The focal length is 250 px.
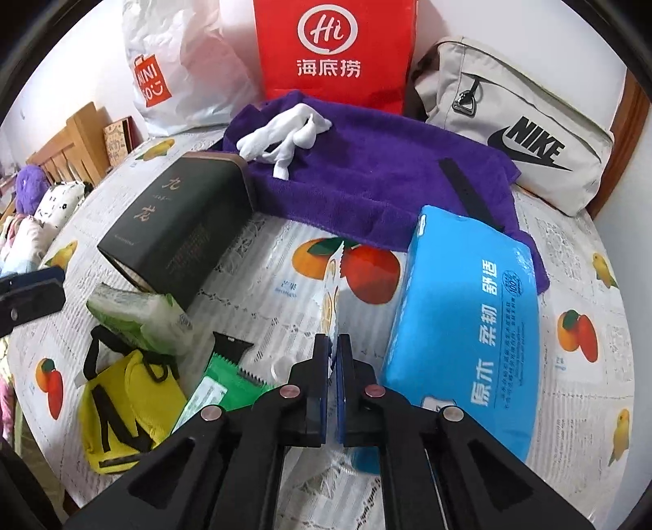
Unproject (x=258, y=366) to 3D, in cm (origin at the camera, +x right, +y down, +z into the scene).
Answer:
(-4.7, 5.7, 15.0)

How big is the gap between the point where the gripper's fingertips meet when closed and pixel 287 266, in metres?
0.09

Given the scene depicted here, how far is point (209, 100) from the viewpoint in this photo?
288 millimetres

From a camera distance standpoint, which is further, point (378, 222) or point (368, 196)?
point (368, 196)

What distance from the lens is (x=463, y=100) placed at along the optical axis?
0.24m

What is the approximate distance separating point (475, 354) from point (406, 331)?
0.04 meters

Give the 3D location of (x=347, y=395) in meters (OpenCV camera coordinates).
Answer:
(0.006, 0.040, 0.078)

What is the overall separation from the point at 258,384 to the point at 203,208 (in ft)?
0.39

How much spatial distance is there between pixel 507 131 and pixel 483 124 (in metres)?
0.04

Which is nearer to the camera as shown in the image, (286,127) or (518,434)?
(518,434)

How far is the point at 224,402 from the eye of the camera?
99mm

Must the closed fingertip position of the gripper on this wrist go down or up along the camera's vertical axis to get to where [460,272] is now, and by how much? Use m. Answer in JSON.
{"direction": "up", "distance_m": 0.039}

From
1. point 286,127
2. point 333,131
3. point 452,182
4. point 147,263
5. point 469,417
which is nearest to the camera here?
point 469,417

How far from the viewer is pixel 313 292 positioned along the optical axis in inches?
7.12

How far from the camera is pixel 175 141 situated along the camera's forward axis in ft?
1.07

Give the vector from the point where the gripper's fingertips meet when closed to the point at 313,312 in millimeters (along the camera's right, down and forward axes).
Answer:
(-13, -12, 43)

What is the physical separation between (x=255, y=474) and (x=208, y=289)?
0.527 feet

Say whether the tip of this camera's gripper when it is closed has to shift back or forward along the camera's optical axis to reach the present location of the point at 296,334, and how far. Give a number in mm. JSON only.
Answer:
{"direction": "forward", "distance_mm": 34}

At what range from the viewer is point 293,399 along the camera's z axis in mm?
73

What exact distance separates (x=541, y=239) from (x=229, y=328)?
33.5 centimetres

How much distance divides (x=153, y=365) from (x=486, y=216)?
301 millimetres

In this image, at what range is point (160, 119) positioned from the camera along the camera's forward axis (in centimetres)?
30.5

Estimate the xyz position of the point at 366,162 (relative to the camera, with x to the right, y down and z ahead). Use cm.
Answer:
(4.0, -13.2, 26.5)

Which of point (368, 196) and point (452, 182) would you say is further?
point (452, 182)

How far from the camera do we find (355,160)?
10.50 inches

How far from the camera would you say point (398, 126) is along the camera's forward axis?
290mm

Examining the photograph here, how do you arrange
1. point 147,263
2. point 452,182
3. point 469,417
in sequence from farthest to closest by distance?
point 452,182
point 147,263
point 469,417
